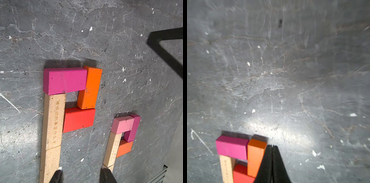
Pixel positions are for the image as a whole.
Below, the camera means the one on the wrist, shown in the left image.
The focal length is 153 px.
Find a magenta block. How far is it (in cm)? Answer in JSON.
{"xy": [65, 80], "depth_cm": 19.7}
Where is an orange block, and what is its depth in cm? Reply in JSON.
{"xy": [89, 88], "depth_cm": 23.0}
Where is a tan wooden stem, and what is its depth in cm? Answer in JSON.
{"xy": [52, 128], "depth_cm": 20.6}
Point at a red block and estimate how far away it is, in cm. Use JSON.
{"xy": [78, 119], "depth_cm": 23.3}
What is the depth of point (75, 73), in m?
0.204
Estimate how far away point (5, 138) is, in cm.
18.2
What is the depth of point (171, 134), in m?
0.650
